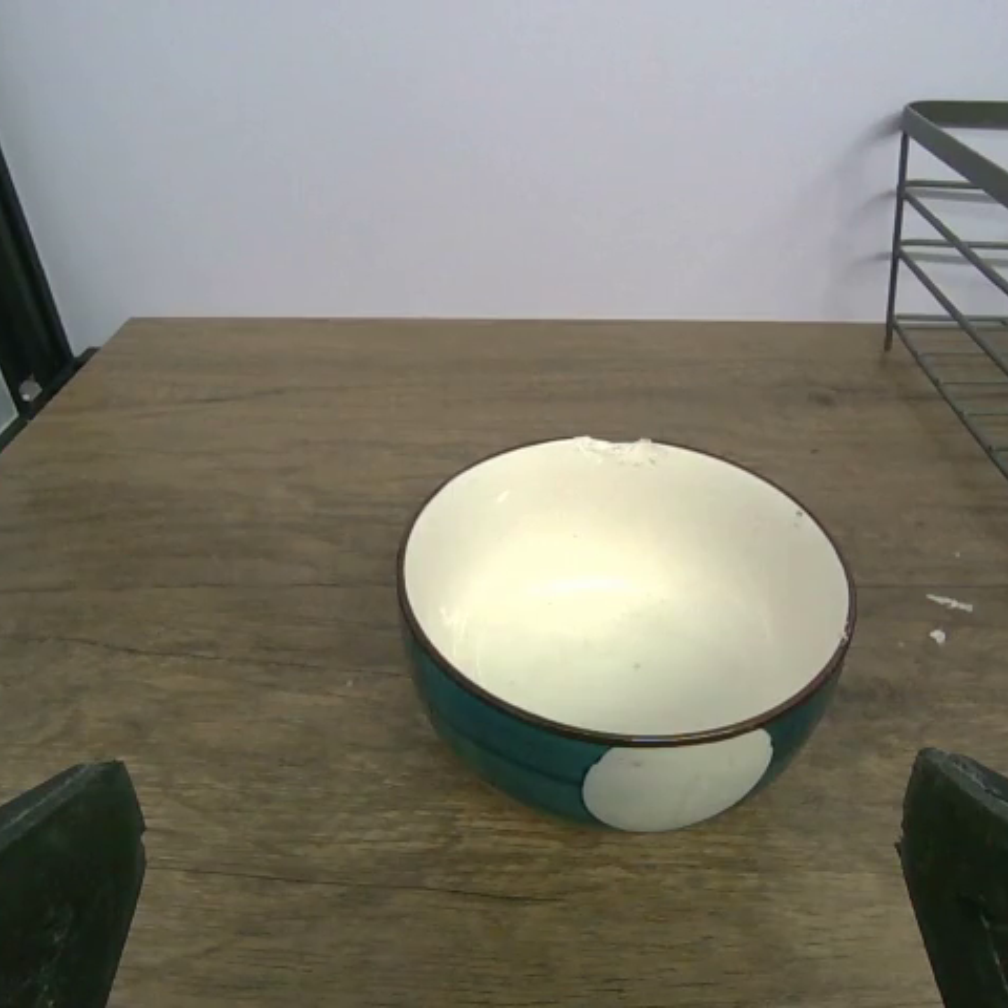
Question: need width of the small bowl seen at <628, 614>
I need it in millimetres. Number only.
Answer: 104

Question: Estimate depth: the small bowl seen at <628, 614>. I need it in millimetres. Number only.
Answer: 254

